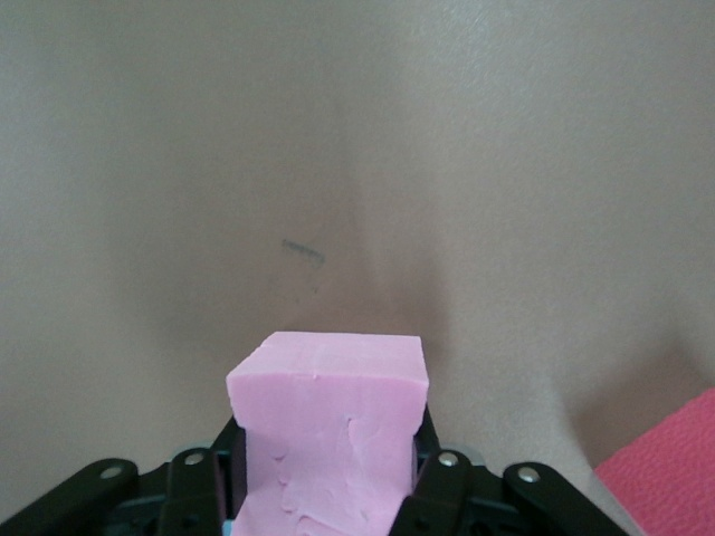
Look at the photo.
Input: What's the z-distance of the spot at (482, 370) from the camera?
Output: Relative to the camera, the spot at (482, 370) sits at a depth of 0.180 m.
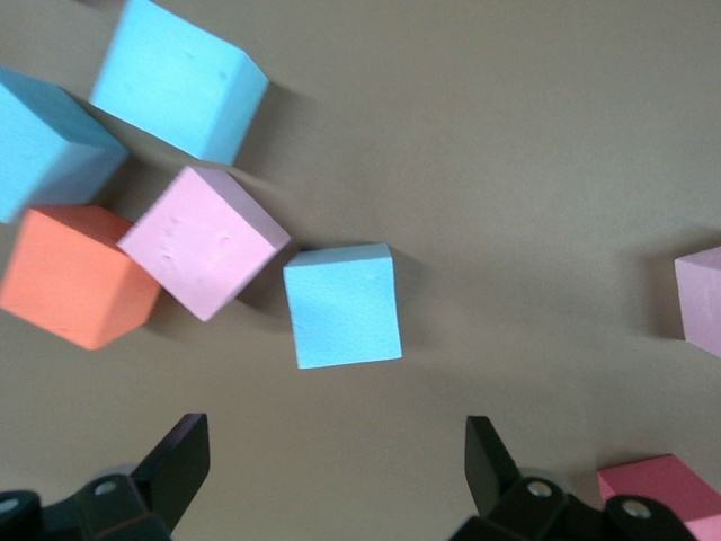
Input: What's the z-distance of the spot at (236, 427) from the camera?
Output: Relative to the camera, the spot at (236, 427) sits at a depth of 0.325 m.
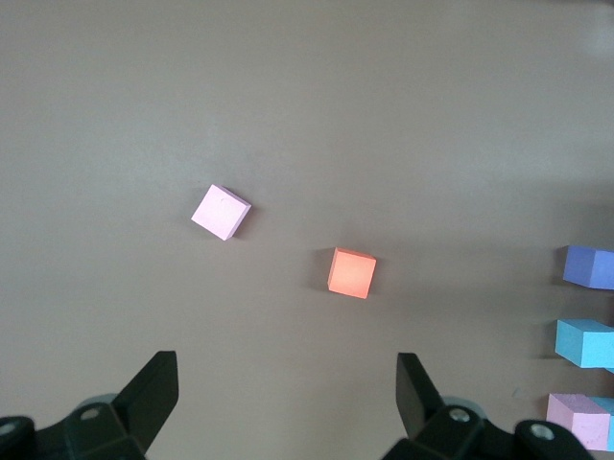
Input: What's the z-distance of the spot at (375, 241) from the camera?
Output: Relative to the camera, the spot at (375, 241) sits at a depth of 0.621 m.
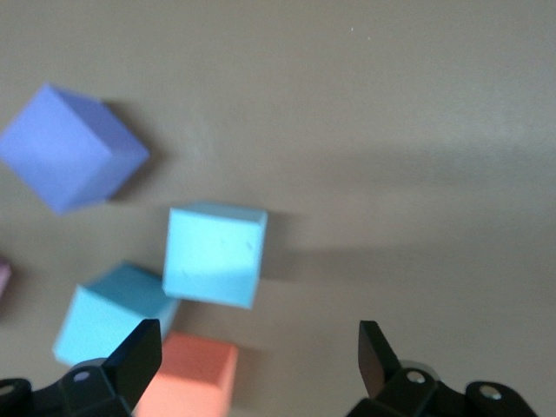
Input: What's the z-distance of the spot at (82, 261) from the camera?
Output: Relative to the camera, the spot at (82, 261) sits at a depth of 0.297 m.
